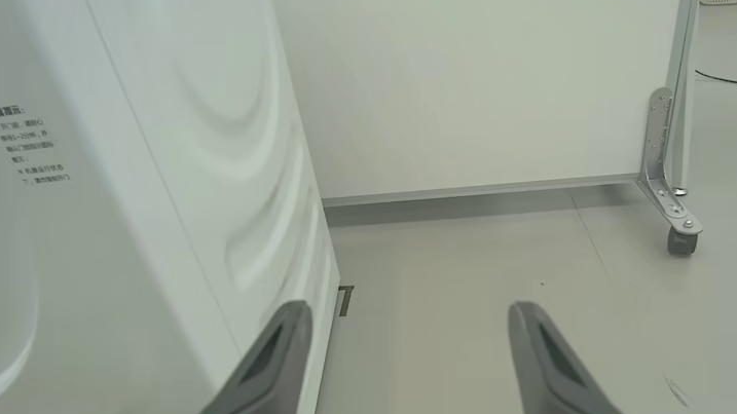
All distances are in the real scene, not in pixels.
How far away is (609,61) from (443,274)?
41.9cm

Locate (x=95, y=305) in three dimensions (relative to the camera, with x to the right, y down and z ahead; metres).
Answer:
(-0.183, 0.065, 0.333)

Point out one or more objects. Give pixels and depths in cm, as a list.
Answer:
- wheeled white panel (685, 106): 85.8 cm

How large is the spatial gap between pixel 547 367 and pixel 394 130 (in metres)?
0.81

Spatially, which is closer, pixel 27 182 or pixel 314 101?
pixel 27 182

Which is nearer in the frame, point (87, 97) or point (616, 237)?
point (87, 97)

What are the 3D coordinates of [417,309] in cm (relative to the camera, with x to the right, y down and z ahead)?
(7.3, 15.9, 78.6)

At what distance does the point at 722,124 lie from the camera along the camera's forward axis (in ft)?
4.09

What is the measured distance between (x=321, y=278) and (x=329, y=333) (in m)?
0.08

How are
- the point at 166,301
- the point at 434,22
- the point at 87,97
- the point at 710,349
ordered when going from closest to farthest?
the point at 87,97 < the point at 166,301 < the point at 710,349 < the point at 434,22

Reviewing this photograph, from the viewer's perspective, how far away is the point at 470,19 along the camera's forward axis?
801 mm

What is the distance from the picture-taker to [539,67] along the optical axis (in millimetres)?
832

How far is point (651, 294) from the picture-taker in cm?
73.9

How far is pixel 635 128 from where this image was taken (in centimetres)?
87.4

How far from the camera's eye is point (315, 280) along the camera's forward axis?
27.86 inches

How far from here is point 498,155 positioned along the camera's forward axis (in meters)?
0.90

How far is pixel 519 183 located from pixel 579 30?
10.01 inches

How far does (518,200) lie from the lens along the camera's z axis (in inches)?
41.04
